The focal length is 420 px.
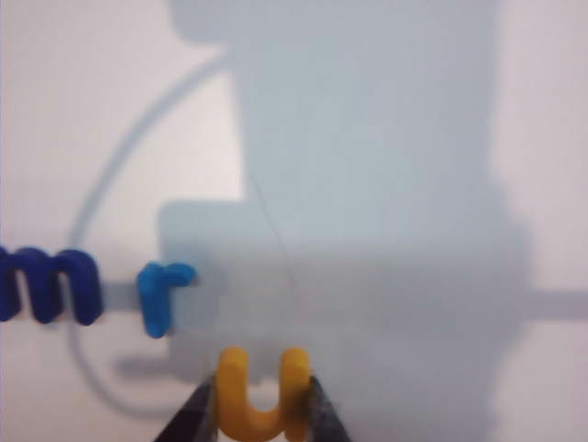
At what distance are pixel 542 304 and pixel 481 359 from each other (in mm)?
26

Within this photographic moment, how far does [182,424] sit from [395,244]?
77 mm

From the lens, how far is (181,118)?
118 mm

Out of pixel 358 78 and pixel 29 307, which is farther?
pixel 29 307

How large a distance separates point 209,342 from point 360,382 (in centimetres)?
5.3

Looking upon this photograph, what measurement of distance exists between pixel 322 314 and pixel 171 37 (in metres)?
0.092

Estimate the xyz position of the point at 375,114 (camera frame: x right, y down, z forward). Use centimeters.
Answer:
(2.2, -2.9, 11.5)

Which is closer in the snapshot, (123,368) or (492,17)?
(492,17)

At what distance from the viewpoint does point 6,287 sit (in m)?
0.133

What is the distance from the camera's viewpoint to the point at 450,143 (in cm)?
11.7

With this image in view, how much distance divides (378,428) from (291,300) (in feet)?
0.191

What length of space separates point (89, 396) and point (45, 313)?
0.037 metres

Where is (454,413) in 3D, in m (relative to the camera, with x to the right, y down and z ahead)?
(0.056, 0.067, 0.145)

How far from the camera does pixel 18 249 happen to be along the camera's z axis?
0.132 metres

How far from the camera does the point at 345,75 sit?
4.42 inches

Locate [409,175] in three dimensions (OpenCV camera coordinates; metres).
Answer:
(0.033, -0.013, 0.121)

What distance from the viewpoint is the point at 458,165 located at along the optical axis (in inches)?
4.68

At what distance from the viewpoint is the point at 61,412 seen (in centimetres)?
15.3

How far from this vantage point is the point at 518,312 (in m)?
0.132

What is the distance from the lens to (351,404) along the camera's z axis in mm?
146

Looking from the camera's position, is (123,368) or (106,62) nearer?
(106,62)
